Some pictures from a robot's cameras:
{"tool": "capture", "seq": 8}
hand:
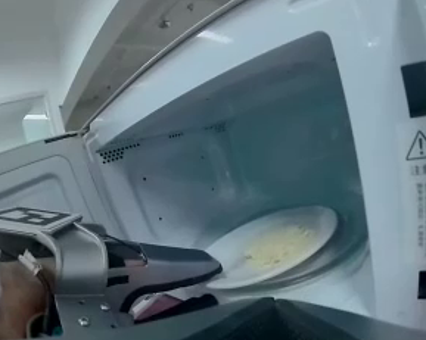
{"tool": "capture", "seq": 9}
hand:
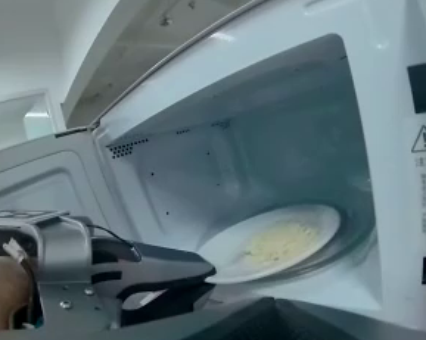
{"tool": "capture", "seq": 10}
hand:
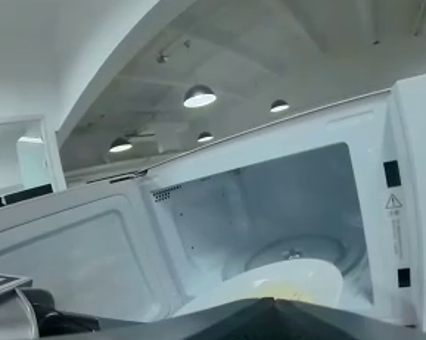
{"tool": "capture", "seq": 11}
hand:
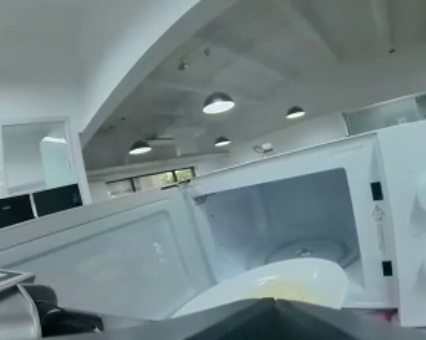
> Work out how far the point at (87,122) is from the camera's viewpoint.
282.8 cm
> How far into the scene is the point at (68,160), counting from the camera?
287.9 cm
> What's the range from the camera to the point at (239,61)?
347.9 cm
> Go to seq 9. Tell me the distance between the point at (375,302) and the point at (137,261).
17.3 cm
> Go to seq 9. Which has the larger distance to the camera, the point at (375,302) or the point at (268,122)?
the point at (268,122)
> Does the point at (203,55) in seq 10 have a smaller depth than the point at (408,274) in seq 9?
no
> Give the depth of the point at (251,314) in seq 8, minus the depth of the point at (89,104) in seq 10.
-233.7 cm
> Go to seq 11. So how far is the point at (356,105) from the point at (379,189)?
446.6 cm
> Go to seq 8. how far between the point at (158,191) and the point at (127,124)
16.2 cm
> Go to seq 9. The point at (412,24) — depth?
6.1 cm
